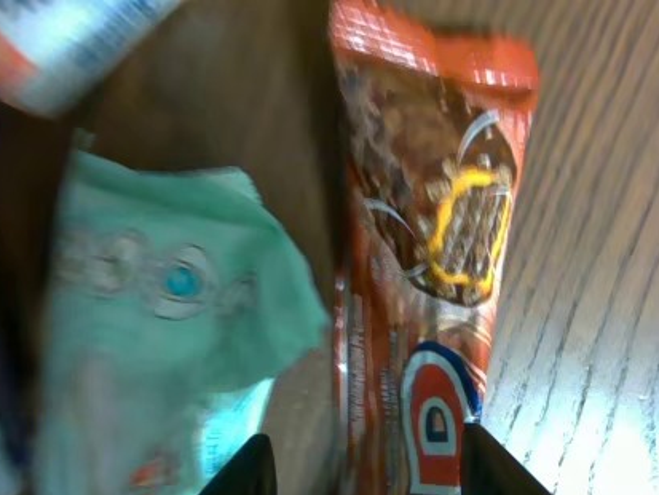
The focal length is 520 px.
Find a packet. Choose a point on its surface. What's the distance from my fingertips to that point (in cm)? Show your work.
Where the fingertips would meet: at (353, 475), depth ≈ 9.5 cm
Packet: at (187, 310), depth ≈ 9.6 cm
Ahead = object depth - fingertip depth = 9.6 - 9.5 = 0.1 cm
Right of the fingertips ≈ -3.1 cm
Down from the fingertips ≈ -3.0 cm
Total distance = √(ahead² + right² + down²) = √(0.1² + (-3.1)² + (-3.0)²) = 4.3 cm
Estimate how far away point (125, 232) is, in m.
0.100
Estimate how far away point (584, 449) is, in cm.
14.5
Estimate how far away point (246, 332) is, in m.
0.099
